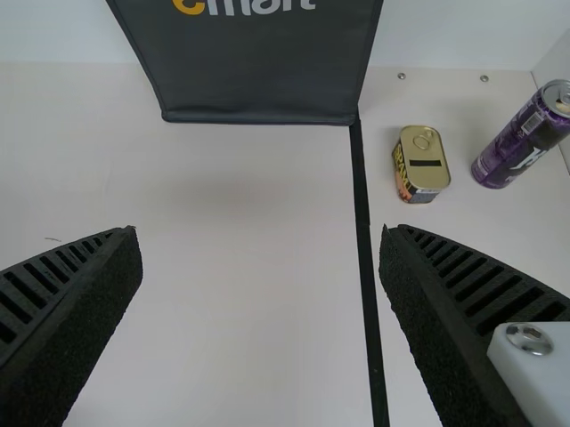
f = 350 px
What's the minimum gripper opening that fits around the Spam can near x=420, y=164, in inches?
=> I'd put it at 2.6 in.
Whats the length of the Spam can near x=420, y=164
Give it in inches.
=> 4.3 in.
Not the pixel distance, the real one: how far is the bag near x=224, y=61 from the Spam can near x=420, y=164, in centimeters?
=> Best guess: 28.9 cm.
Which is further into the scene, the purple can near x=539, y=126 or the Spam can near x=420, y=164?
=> That would be the Spam can.
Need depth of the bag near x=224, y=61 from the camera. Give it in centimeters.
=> 44.8 cm, roughly.
